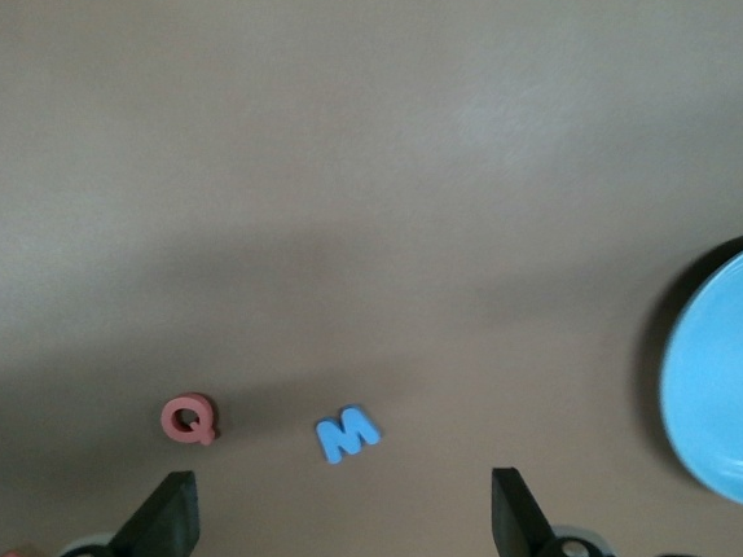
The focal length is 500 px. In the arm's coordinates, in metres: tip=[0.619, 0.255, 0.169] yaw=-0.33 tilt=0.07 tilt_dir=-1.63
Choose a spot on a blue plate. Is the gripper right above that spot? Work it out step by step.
Blue plate: pixel (725, 378)
Spot straight below the gripper: (354, 337)
Error right in the image ≈ 0.255 m
Error up in the image ≈ -0.033 m
Image right, in the arm's axes = (cos(yaw), sin(yaw)) = (cos(-0.33), sin(-0.33)) = (0.946, -0.324)
Image up, in the arm's axes = (-sin(yaw), cos(yaw)) = (0.324, 0.946)
Move = error right × image right + error up × image up = 0.255 × (0.946, -0.324) + (-0.033) × (0.324, 0.946) = (0.231, -0.114) m
Goal = tip + move = (0.619, 0.255) + (0.231, -0.114) = (0.850, 0.141) m
Length of the move = √(0.231² + (-0.114)²) = 0.258 m
Lined up (within 0.02 m)? 0.258 ≥ 0.02, so no
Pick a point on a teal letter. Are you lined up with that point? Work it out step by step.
Teal letter: pixel (356, 428)
Spot straight below the gripper: (354, 337)
Error right in the image ≈ 0.001 m
Error up in the image ≈ -0.061 m
Image right, in the arm's axes = (cos(yaw), sin(yaw)) = (cos(-0.33), sin(-0.33)) = (0.946, -0.324)
Image up, in the arm's axes = (-sin(yaw), cos(yaw)) = (0.324, 0.946)
Move = error right × image right + error up × image up = 0.001 × (0.946, -0.324) + (-0.061) × (0.324, 0.946) = (-0.019, -0.058) m
Goal = tip + move = (0.619, 0.255) + (-0.019, -0.058) = (0.600, 0.197) m
Length of the move = √((-0.019)² + (-0.058)²) = 0.061 m
Lined up (within 0.02 m)? 0.061 ≥ 0.02, so no
